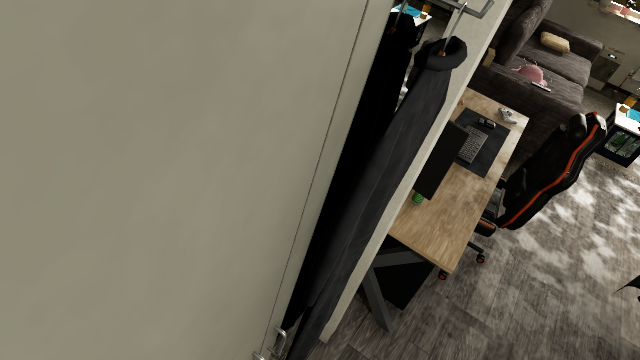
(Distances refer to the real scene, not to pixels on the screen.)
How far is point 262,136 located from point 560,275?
123.89 inches

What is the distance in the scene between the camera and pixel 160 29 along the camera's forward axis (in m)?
0.229

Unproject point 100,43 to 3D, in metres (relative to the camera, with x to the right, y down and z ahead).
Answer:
(-0.107, -0.066, 0.203)

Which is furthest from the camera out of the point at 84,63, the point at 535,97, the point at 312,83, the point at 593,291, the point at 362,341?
the point at 535,97

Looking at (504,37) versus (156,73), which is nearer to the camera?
(156,73)

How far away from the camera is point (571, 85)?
4177 mm

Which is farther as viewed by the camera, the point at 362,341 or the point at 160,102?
the point at 362,341

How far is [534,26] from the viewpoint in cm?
437.4

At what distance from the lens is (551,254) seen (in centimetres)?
306.1

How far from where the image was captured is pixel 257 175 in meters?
0.441

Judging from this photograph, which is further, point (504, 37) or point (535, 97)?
point (504, 37)

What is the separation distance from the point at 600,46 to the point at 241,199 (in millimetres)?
5817

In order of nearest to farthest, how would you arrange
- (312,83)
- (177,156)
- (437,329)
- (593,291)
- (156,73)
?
(156,73)
(177,156)
(312,83)
(437,329)
(593,291)

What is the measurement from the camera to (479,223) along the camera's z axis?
7.677 ft

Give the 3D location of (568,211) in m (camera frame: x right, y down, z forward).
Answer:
(2.082, 0.264, 3.495)

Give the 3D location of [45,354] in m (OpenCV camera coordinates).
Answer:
(-0.196, 0.125, 0.298)

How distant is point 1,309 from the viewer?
0.789 ft

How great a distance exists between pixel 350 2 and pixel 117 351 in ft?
1.307

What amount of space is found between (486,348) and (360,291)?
0.772 m

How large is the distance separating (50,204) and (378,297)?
212.2cm

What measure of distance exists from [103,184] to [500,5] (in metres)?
1.012

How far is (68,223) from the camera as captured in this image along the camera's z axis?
24.9 centimetres

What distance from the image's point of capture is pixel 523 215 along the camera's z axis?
7.308ft
